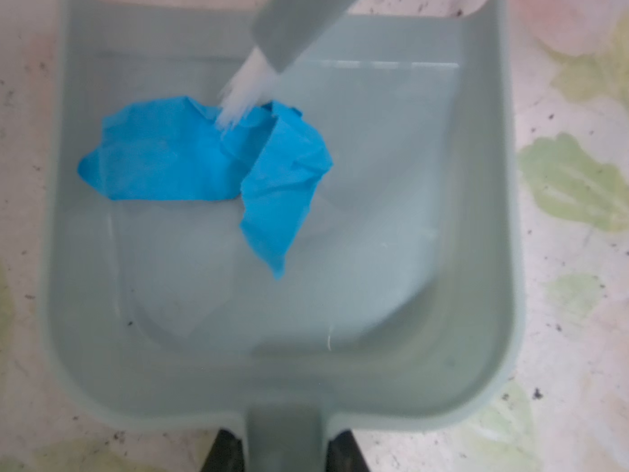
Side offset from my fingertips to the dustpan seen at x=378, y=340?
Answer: Best guess: 1.2 inches right.
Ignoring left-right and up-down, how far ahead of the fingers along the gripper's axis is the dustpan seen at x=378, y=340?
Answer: About 0.5 inches along the axis.
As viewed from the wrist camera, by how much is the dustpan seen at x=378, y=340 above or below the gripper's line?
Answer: Estimate: 0.6 inches up.
